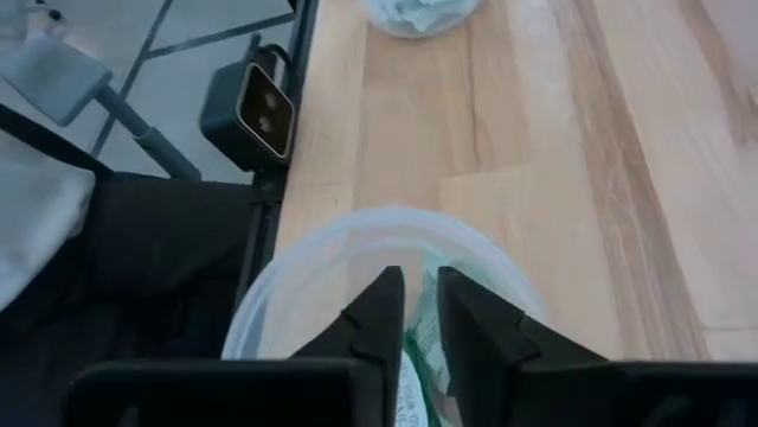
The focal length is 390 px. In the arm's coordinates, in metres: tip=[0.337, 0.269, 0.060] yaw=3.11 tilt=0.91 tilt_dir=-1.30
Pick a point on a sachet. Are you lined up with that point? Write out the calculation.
Sachet: pixel (422, 362)
Spot straight below the gripper: (459, 330)
Gap right in the image: about -0.013 m
Gap up in the image: about -0.014 m
Image right, in the arm's axes = (cos(yaw), sin(yaw)) = (cos(3.11), sin(3.11)) = (-1.000, 0.032)
Image up, in the arm's axes = (-sin(yaw), cos(yaw)) = (-0.032, -1.000)
Move = gap right * image right + gap up * image up = -0.013 * (-1.000, 0.032) + (-0.014) * (-0.032, -1.000) = (0.013, 0.014) m
Goal = tip + move = (0.337, 0.269) + (0.013, 0.014) = (0.350, 0.283) m
Distance to move = sqrt(0.013^2 + 0.014^2) = 0.019 m
Lined up (within 0.02 m)? 0.019 < 0.02, so yes
